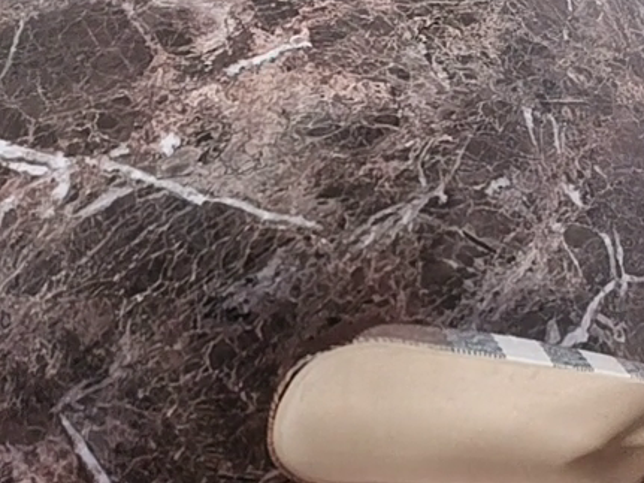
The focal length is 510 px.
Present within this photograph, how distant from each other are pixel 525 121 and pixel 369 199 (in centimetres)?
10.3

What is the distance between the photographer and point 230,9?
8.29 inches

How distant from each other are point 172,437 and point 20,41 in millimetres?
166

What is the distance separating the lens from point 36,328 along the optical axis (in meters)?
0.143

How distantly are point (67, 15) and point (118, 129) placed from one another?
0.219ft

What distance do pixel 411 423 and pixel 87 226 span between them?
11.9 centimetres

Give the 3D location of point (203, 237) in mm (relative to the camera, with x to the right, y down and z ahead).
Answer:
(-40, -2, 169)

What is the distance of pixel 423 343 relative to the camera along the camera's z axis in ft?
0.389

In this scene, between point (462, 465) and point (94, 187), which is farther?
point (94, 187)

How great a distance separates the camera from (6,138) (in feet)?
0.530

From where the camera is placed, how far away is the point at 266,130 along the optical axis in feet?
0.628

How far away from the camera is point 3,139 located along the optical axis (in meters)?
0.161

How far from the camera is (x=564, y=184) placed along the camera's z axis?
228 millimetres

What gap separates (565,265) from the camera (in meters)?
0.209

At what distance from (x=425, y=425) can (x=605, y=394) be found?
0.059m

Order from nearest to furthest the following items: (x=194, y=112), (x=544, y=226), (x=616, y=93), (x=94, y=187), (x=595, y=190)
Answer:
1. (x=94, y=187)
2. (x=194, y=112)
3. (x=544, y=226)
4. (x=595, y=190)
5. (x=616, y=93)

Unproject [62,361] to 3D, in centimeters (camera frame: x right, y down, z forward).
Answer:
(-8.0, 3.5, 14.1)

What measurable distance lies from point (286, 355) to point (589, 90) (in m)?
0.235

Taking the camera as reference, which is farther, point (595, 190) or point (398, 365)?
point (595, 190)

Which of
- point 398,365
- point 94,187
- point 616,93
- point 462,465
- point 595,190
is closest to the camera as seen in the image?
point 398,365

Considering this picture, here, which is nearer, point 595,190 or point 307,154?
point 307,154

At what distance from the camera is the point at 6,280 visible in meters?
0.145

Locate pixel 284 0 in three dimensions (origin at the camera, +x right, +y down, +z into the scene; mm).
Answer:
(-19, -112, 222)
